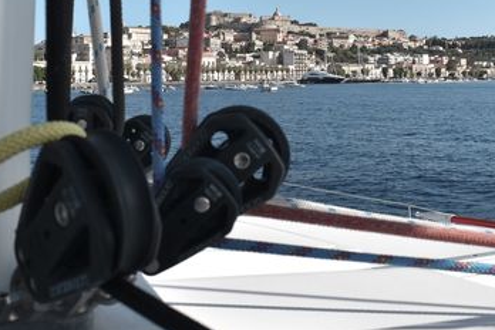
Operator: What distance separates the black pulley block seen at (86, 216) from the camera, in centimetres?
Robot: 64.3 cm.
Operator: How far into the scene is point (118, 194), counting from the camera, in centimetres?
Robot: 64.1 cm.
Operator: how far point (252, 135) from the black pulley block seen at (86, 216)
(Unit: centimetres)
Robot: 11.4 cm.
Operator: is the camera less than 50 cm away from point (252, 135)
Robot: No.
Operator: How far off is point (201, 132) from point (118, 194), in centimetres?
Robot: 8.0 cm.
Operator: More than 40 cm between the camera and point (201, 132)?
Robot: Yes.
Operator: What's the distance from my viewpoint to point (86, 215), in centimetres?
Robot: 64.3 cm.
